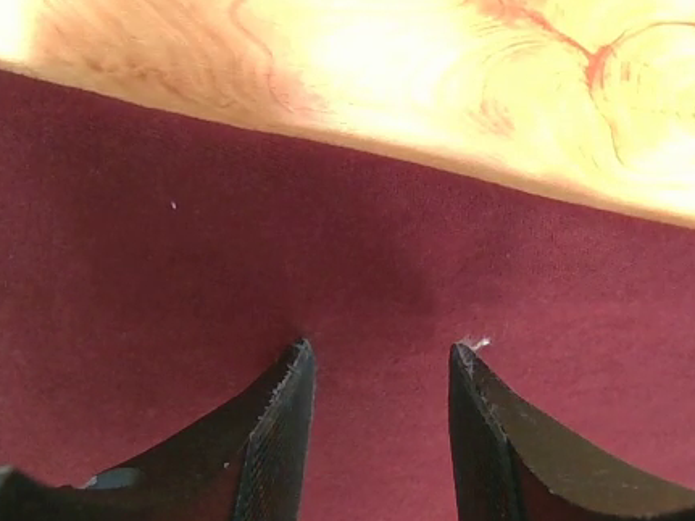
Q: What distance is the point at (x=337, y=291) from the camera at? [centimeters] Round it. Number only.
A: 15
Q: depth from camera for the point at (x=547, y=312)
[centimeters] Round it. Number only.
A: 17
Q: I need to know which is nearer the camera, the point at (x=158, y=355) or the point at (x=678, y=176).
A: point at (x=158, y=355)
Q: Which sits in front relative to the camera, the point at (x=318, y=305) or the point at (x=116, y=99)?
A: point at (x=116, y=99)
